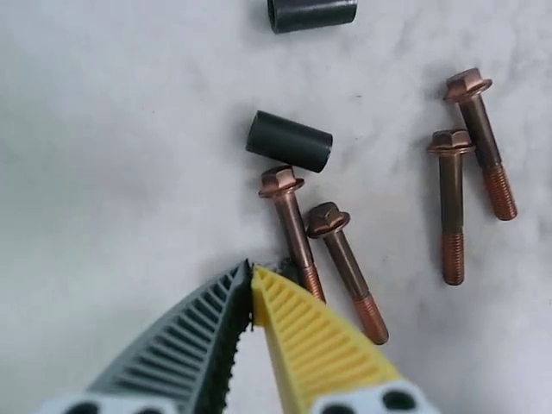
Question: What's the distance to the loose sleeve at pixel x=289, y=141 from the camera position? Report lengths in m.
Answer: About 0.167 meters from the camera.

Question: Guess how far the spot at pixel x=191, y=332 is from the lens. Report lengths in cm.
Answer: Approximately 9.8 centimeters.

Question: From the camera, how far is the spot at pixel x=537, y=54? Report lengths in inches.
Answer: That's 7.4 inches.

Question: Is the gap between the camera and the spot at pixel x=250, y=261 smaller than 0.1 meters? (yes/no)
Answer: no

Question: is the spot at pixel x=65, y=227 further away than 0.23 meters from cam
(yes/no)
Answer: no

